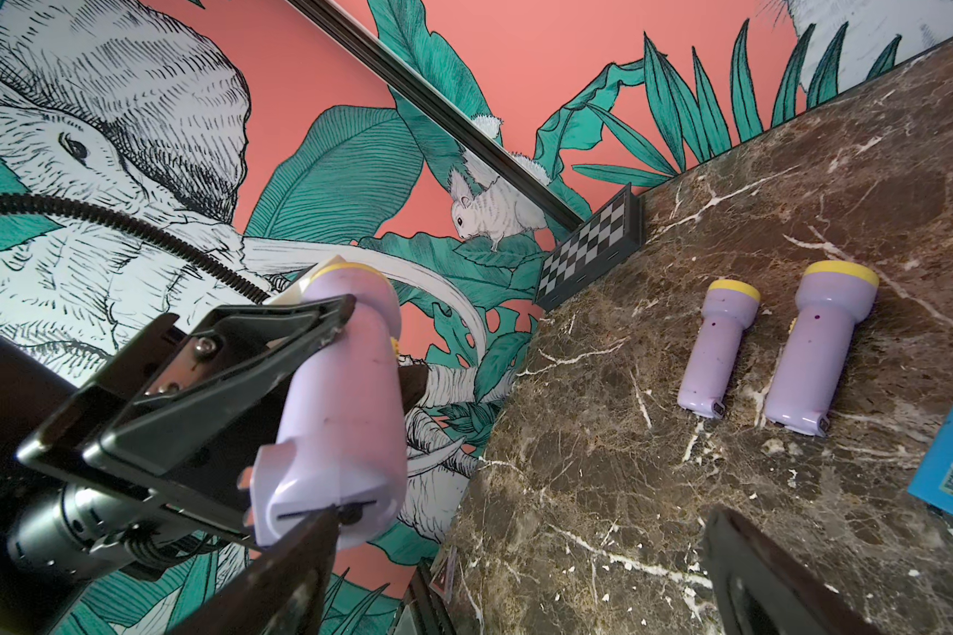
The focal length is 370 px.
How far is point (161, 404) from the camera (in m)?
0.125
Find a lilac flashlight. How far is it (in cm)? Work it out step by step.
Location: (840, 285)
Edges: (787, 428), (848, 262)
Size in the image = sqrt((848 - 787)**2 + (428 - 262)**2) = 177 px
Real size ~ 12.2 cm
Depth = focal length * real size / size in the image = 370 * 12.2 / 177 = 25.5 cm
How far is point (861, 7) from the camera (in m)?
0.368
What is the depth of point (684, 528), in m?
0.317
